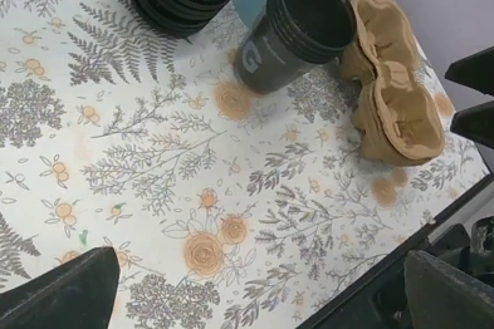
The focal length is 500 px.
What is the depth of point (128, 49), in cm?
47.8
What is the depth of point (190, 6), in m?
0.445
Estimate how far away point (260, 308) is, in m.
0.471
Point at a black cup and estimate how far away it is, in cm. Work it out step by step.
Location: (272, 48)
Edges: (263, 12), (324, 62)
Apparent size = √((324 - 263)² + (62 - 12)²) = 79 px
Real size ≈ 7.3 cm
Depth = focal length · real size / apparent size = 500 · 7.3 / 79 = 46.2 cm
